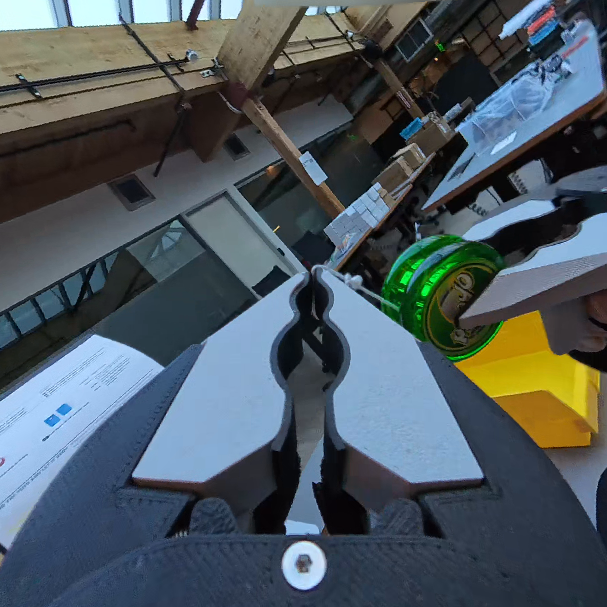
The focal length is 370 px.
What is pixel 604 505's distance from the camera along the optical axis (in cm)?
32.9

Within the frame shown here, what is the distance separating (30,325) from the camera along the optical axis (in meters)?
3.752

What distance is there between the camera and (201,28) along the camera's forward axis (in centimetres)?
484.2

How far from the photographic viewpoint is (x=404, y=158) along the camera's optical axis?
4.748 metres

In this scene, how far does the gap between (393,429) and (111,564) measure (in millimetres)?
50

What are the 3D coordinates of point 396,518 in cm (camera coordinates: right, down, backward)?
(1.5, 3.4, -5.8)

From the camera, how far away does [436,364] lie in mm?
87

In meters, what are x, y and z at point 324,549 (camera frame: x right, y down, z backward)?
(0.003, 0.034, -0.051)

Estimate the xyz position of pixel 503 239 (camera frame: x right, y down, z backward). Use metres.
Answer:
(0.106, -0.033, -0.192)

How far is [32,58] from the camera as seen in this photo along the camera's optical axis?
3307 millimetres

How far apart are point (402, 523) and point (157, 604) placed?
3.5cm

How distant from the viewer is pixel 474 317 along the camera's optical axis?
0.493 ft

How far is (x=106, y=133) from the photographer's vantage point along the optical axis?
4.377 metres

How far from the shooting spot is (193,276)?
5005mm
